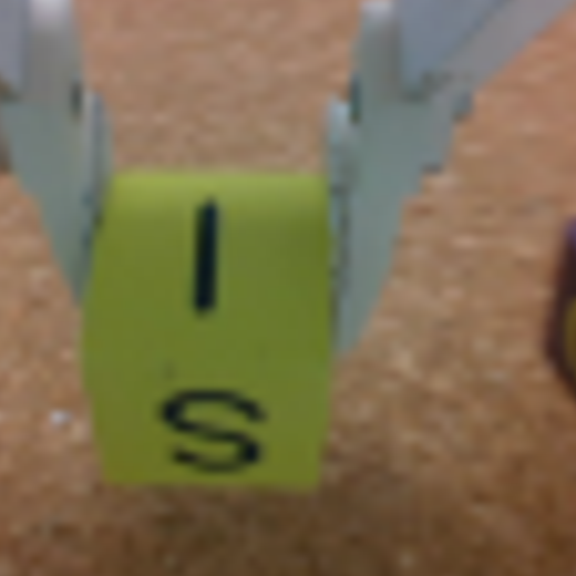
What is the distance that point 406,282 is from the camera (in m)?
0.247

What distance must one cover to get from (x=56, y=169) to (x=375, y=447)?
9.0 centimetres

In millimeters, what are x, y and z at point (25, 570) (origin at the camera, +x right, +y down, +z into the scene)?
(-48, 52, 199)

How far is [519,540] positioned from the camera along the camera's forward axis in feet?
0.655

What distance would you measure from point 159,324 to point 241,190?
2.5 cm

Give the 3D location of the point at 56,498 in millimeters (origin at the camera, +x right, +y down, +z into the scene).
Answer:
(-45, 41, 209)

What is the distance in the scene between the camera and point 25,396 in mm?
227

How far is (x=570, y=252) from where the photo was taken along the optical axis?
203mm

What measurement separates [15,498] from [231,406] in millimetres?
62

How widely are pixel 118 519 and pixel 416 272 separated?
0.293 ft

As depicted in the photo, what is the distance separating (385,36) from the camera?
14.9 centimetres

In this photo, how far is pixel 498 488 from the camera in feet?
0.680

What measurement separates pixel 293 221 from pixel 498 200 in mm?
112

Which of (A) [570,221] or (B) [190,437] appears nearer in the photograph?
(B) [190,437]

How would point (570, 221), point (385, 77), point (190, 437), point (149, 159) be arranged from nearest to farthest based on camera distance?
point (385, 77) → point (190, 437) → point (570, 221) → point (149, 159)

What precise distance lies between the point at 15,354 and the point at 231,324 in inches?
3.59

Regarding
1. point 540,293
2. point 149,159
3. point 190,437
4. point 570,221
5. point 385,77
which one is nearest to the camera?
point 385,77

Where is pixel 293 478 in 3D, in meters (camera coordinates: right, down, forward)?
(0.001, 0.034, 0.191)

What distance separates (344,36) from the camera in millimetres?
319

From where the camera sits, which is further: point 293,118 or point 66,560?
point 293,118

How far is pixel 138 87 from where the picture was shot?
30.5 cm

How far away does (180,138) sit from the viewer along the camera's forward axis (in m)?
0.288
